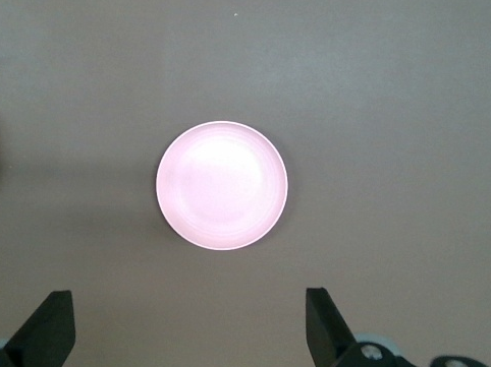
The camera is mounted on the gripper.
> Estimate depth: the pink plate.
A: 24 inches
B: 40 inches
A
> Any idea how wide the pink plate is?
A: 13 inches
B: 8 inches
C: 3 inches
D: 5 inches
B
